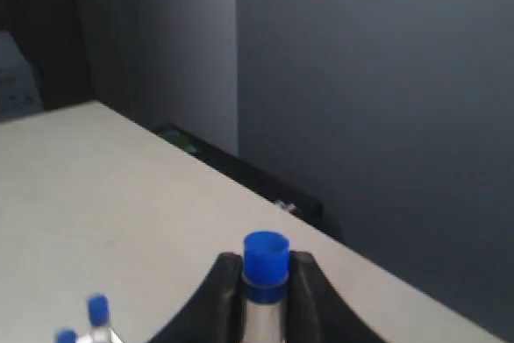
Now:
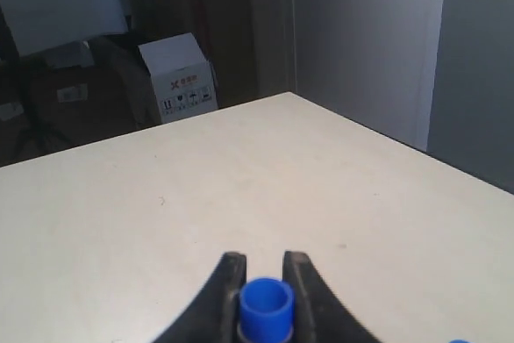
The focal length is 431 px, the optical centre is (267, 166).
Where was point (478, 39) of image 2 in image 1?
[263, 63]
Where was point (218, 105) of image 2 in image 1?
[43, 109]
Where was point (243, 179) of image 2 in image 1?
[29, 189]
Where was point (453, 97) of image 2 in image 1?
[251, 109]
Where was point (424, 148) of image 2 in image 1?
[235, 152]
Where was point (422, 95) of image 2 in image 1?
[230, 106]
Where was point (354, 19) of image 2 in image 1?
[173, 34]
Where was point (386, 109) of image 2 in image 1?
[205, 116]
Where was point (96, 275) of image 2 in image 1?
out of view
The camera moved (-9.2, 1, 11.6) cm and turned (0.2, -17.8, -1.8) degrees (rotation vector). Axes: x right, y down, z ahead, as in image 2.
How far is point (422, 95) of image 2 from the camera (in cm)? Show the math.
In image 1: (230, 106)
Lens distortion: small
Without the rotation = (230, 106) rotated by (-0.2, 17.8, 1.8) degrees = (368, 107)
Parallax in x = 368 − 422 = -54 px
Pixels from centre = 368 − 267 = 101 px
Depth = (focal length × move right − pixels from centre × move ahead) ÷ parallax = (431 × (-9.2) − 101 × 11.6) ÷ (-54) = (-3965.2 − 1171.6) ÷ (-54) = -5136.8 ÷ (-54) = 95.1 cm
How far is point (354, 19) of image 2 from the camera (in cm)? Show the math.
In image 1: (173, 34)
Lens distortion: small
Without the rotation = (173, 34) rotated by (-0.2, 17.8, 1.8) degrees = (313, 37)
Parallax in x = 313 − 354 = -41 px
Pixels from centre = 313 − 267 = 46 px
Depth = (focal length × move right − pixels from centre × move ahead) ÷ parallax = (431 × (-9.2) − 46 × 11.6) ÷ (-41) = (-3965.2 − 533.6) ÷ (-41) = -4498.8 ÷ (-41) = 109.7 cm
